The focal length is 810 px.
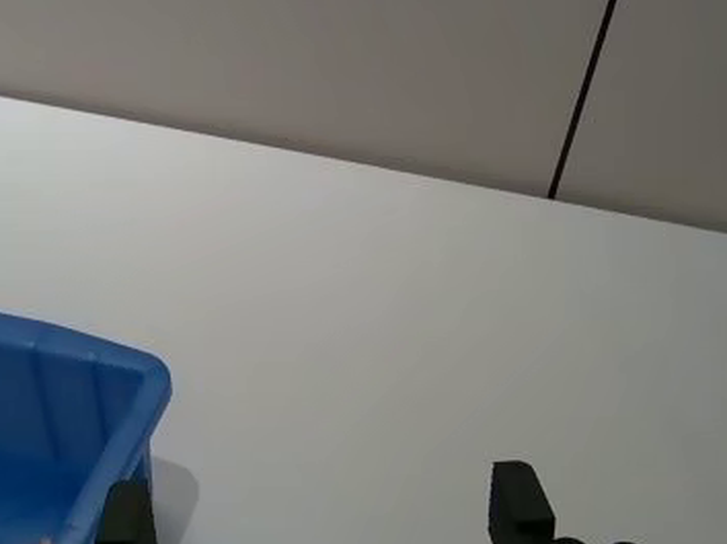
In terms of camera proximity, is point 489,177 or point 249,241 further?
point 489,177

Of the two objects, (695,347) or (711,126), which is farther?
(711,126)

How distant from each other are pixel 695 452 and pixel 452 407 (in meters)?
0.111

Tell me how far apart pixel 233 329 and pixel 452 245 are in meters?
0.141

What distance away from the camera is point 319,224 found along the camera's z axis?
0.467 metres

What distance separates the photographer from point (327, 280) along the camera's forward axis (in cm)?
43.3

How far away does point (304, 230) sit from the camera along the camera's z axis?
46.1 centimetres

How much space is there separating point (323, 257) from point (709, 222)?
0.784 ft

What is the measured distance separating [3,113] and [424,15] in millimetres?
280

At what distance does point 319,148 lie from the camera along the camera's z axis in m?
0.529

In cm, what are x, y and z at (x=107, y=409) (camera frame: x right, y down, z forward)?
(-9.6, 5.2, 29.6)

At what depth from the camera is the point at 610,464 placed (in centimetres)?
36.5

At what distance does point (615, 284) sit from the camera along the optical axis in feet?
1.498

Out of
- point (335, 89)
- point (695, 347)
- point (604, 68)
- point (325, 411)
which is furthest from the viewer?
point (335, 89)

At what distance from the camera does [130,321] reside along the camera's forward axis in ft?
1.293

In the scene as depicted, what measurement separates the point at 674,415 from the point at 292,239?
0.706 feet

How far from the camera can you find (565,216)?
19.66 inches

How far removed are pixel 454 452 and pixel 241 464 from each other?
3.70 inches

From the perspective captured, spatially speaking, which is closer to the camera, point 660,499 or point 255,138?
point 660,499

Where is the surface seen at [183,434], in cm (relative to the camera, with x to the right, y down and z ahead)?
(-7.8, 7.1, 34.7)

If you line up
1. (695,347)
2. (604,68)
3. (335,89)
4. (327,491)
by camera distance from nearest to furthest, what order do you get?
1. (327,491)
2. (695,347)
3. (604,68)
4. (335,89)

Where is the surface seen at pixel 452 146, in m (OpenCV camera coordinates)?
(0.054, -0.077, 0.509)

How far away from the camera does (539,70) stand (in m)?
0.467
